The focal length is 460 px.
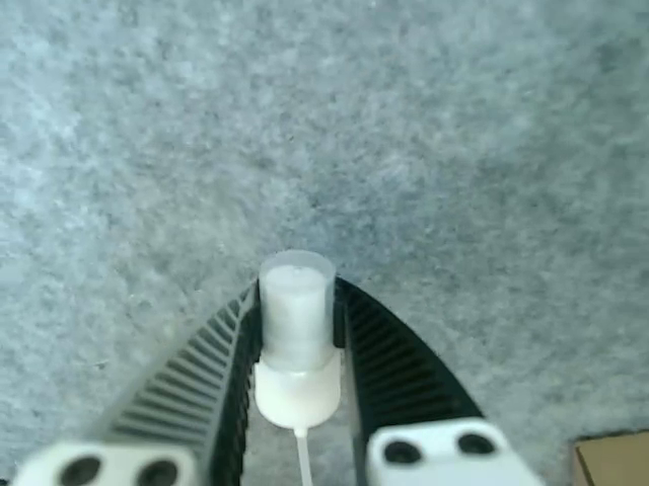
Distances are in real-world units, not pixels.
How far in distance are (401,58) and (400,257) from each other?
5.6 centimetres

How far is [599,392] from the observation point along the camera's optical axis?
6.34 inches

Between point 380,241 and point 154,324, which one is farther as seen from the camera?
point 154,324

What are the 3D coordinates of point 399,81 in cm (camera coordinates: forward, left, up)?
(10.8, -1.8, 3.9)

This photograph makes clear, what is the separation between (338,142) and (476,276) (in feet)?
0.193

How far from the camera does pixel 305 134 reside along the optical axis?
116mm

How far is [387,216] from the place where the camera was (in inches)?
5.03

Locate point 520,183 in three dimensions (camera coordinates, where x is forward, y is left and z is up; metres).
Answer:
(0.120, -0.052, 0.016)

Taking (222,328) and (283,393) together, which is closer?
(222,328)

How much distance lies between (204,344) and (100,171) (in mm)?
59

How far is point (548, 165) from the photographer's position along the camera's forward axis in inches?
4.61

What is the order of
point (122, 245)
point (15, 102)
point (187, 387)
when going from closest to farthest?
point (187, 387)
point (15, 102)
point (122, 245)

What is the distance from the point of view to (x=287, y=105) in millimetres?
113

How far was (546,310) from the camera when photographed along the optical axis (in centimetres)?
14.2

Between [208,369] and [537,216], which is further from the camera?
[537,216]

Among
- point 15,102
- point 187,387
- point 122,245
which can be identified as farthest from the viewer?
point 122,245

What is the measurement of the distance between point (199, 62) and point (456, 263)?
88mm

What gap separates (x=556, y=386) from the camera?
160 millimetres

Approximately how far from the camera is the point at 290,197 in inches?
4.98

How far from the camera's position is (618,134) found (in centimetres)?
11.2

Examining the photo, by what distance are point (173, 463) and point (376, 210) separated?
0.264ft

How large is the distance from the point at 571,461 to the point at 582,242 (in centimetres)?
10.6

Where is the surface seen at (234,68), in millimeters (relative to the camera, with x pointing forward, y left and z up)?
(109, 21, 42)
